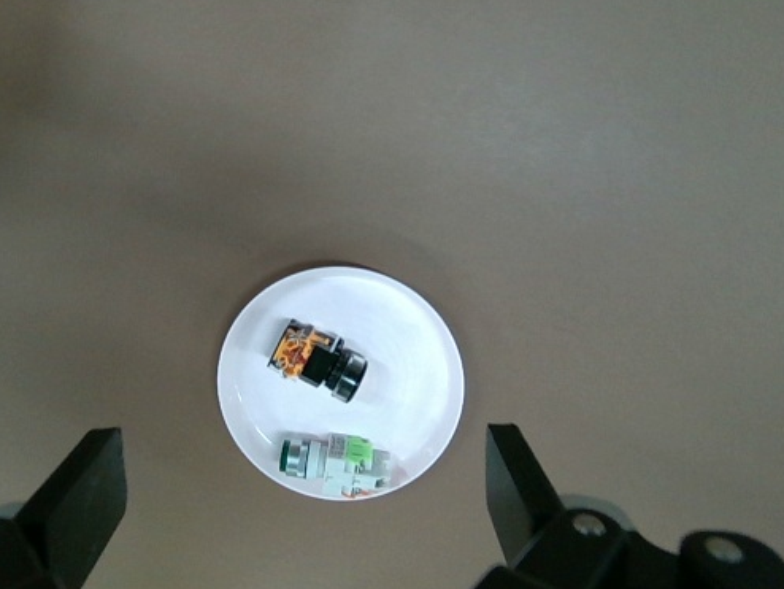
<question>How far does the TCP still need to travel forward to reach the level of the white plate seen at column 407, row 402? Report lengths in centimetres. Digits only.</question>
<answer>29.1</answer>
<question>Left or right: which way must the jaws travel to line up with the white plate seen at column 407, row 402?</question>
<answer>right</answer>
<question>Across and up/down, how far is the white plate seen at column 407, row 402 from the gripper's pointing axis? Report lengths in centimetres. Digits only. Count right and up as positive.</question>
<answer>[6.1, -11.8]</answer>
